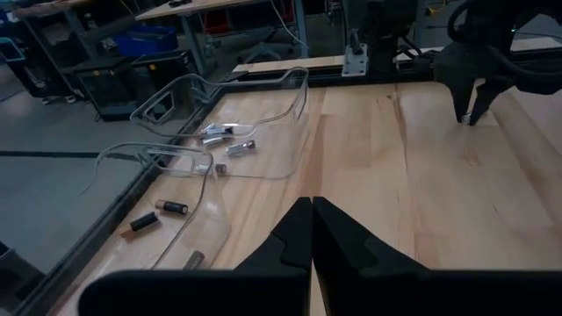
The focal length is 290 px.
Is point (171, 200) or is point (57, 193) the farther one from the camera? Answer in a sentence.
That's point (57, 193).
Point (185, 61) closer than 4.1 meters to the lens?
yes
Depth check: which is nearer the camera, point (180, 24) or point (123, 96)? Answer in a sentence.
Point (123, 96) is closest.
Find the distance between point (228, 215) and the camera. Tell me briefly.
Looks like 0.38 meters.
From the camera, how far is point (25, 188)? Answer in a sentence.
It's 2.11 meters away.
